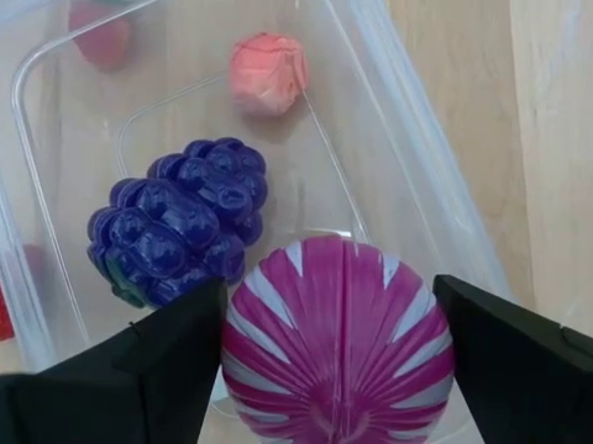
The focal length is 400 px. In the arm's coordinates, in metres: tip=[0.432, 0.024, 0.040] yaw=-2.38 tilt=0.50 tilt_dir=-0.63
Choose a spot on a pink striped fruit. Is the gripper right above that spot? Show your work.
Pink striped fruit: pixel (340, 352)
Going straight down, the gripper lands at: (329, 291)
Offset right in the picture ≈ 0.002 m
Offset up in the picture ≈ -0.011 m
Picture right, in the arm's axes = (cos(yaw), sin(yaw)) = (cos(-2.38), sin(-2.38)) = (-0.724, -0.690)
Picture up, in the arm's axes = (-sin(yaw), cos(yaw)) = (0.690, -0.724)
Move = offset right × picture right + offset up × picture up = 0.002 × (-0.724, -0.690) + (-0.011) × (0.690, -0.724) = (-0.009, 0.007) m
New position = tip + move = (0.432, 0.024) + (-0.009, 0.007) = (0.423, 0.031) m
Distance to move = √((-0.009)² + 0.007²) = 0.011 m
Lined up (within 0.02 m)? 0.011 < 0.02, so yes
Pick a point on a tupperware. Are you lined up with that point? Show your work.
Tupperware: pixel (68, 125)
Going straight down, the gripper lands at: (329, 291)
Offset right in the picture ≈ -0.107 m
Offset up in the picture ≈ 0.066 m
Picture right, in the arm's axes = (cos(yaw), sin(yaw)) = (cos(-2.38), sin(-2.38)) = (-0.724, -0.690)
Picture up, in the arm's axes = (-sin(yaw), cos(yaw)) = (0.690, -0.724)
Move = offset right × picture right + offset up × picture up = -0.107 × (-0.724, -0.690) + 0.066 × (0.690, -0.724) = (0.123, 0.026) m
New position = tip + move = (0.432, 0.024) + (0.123, 0.026) = (0.555, 0.050) m
Distance to move = √(0.123² + 0.026²) = 0.126 m
Lined up (within 0.02 m)? 0.126 ≥ 0.02, so no
